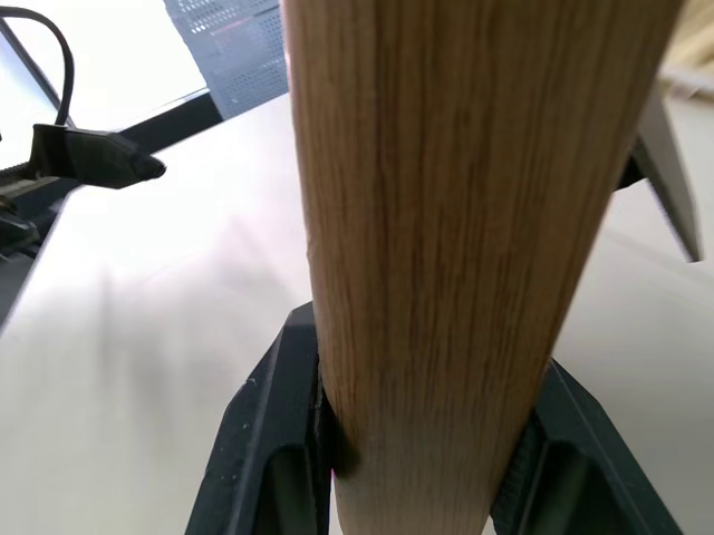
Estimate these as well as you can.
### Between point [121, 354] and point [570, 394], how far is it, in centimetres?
30.8 centimetres

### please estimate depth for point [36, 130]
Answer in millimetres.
218 millimetres

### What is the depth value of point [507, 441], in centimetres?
6.1 centimetres

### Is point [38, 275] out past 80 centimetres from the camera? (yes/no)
no

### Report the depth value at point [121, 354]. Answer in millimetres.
301 millimetres

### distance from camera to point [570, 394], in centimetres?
6.3 centimetres

